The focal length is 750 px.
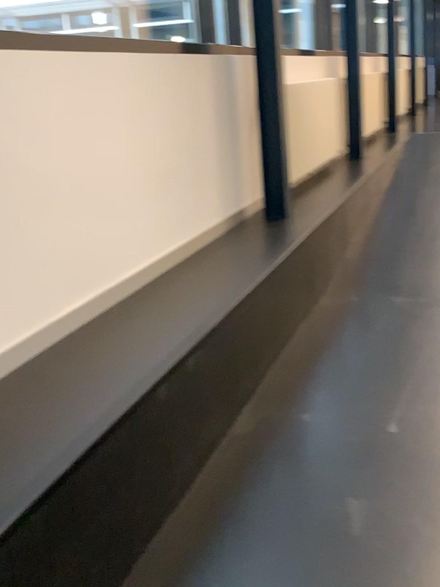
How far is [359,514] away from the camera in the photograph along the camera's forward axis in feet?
7.95

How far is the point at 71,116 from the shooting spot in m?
2.98

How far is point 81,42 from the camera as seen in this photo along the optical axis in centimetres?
302

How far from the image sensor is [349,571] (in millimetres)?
2156

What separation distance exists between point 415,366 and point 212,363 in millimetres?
1085

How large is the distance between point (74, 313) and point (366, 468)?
128cm

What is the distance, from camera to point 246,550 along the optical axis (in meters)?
2.30

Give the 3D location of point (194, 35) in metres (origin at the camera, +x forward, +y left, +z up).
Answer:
(4.46, 0.16, 1.55)

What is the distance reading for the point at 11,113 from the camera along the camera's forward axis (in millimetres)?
2590

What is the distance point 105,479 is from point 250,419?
42.5 inches

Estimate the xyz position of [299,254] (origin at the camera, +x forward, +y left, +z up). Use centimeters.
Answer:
(457, -49, 24)

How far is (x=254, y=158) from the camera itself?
4914 millimetres

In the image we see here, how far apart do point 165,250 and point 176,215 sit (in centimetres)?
26

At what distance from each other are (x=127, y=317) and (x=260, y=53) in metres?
2.38

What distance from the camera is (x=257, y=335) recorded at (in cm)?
362

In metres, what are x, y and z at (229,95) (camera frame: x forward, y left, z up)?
(4.70, -0.06, 1.25)

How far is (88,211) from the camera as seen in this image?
3156 mm

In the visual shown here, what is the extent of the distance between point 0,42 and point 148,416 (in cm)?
133
